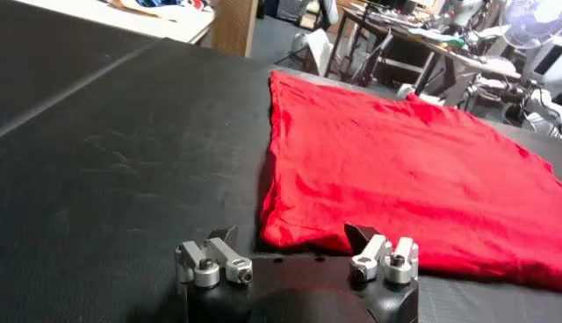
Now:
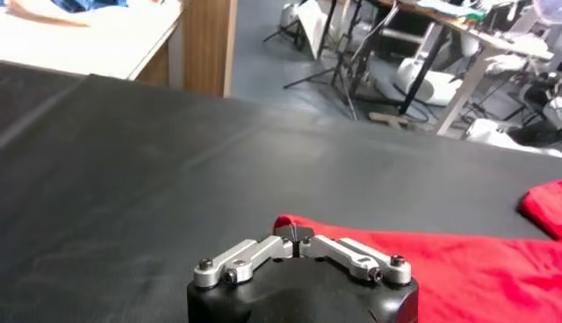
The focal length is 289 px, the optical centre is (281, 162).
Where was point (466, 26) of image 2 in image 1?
[448, 49]
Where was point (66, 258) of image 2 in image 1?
[170, 95]
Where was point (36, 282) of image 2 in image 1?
[159, 99]
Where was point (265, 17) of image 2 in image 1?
[278, 45]
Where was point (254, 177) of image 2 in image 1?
[262, 89]
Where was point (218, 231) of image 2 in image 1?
[242, 102]
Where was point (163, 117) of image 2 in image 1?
[209, 60]
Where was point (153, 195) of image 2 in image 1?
[207, 85]
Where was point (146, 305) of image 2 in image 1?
[208, 114]
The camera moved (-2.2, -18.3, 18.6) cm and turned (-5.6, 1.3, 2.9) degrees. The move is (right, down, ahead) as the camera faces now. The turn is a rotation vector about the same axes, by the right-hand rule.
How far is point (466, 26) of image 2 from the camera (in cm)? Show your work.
Match in image 1: (448, 49)
Lens distortion: small
Without the rotation = (448, 49) rotated by (5.6, -1.3, -2.9) degrees = (440, 8)
Shift in x = 440 - 466 = -26 px
Pixels from centre = 440 - 281 = 159 px
Depth = (focal length × move right - pixels from centre × move ahead) / shift = (289 × (-2.2) - 159 × 18.6) / (-26) = (-635.8 - 2957.4) / (-26) = -3593.2 / (-26) = 138.2 cm
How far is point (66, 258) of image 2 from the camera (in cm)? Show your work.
Match in image 1: (170, 95)
Lens distortion: small
Without the rotation = (170, 95) rotated by (5.6, -1.3, -2.9) degrees = (155, 70)
Shift in y = 70 - 258 = -188 px
Pixels from centre = 70 - 162 = -92 px
Depth = (focal length × move down - pixels from centre × move ahead) / shift = (289 × (-18.3) - (-92) × 18.6) / (-188) = (-5288.7 - (-1711.2)) / (-188) = -3577.5 / (-188) = 19.0 cm
